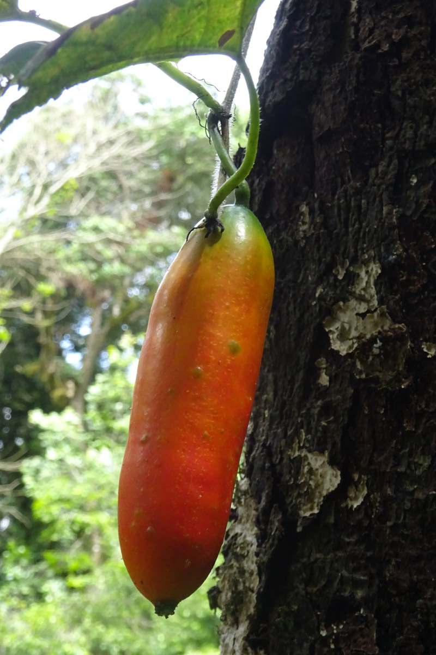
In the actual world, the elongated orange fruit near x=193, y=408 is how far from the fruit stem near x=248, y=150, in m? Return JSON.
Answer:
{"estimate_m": 0.066}
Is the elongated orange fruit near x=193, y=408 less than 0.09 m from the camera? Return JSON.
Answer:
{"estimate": false}
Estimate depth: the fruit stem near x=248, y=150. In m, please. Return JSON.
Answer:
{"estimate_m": 0.212}
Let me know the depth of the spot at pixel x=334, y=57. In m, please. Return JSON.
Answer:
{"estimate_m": 0.264}
